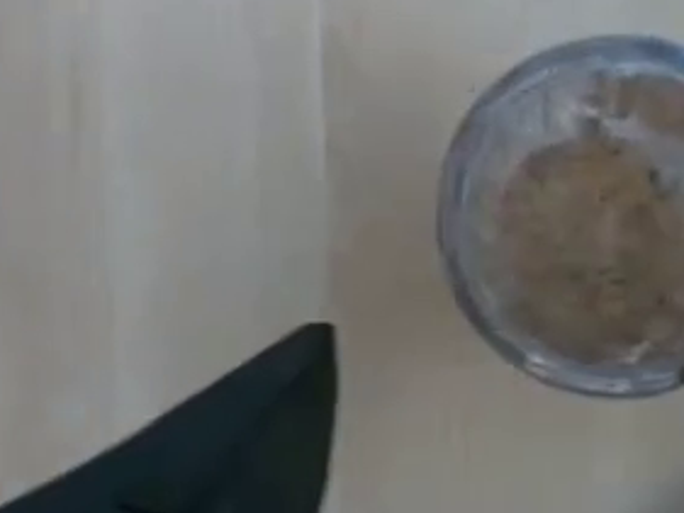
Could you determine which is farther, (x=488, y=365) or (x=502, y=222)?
(x=488, y=365)

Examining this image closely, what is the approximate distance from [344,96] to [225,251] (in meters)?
0.037

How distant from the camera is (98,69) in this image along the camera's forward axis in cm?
15.6

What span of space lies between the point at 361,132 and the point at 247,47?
0.027m

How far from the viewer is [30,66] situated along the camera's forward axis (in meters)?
0.161

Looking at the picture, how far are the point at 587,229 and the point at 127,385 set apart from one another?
110 millimetres

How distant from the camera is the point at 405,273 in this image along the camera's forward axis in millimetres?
141

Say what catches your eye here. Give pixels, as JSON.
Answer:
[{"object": "clear-capped jar", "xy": [621, 215]}]

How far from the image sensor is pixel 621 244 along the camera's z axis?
0.242ft

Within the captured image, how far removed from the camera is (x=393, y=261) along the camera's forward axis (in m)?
0.142

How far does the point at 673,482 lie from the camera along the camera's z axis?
0.426ft

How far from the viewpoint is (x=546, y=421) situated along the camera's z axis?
136 mm

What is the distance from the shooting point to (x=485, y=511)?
14.0 cm

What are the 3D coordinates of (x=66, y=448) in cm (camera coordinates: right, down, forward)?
(-5.3, 3.7, 16.4)

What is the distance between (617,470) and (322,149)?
0.077 meters

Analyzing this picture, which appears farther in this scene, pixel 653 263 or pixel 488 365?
pixel 488 365

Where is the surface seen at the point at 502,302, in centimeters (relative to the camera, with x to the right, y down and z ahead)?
(1.6, 0.5, 7.8)

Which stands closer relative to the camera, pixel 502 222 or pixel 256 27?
pixel 502 222
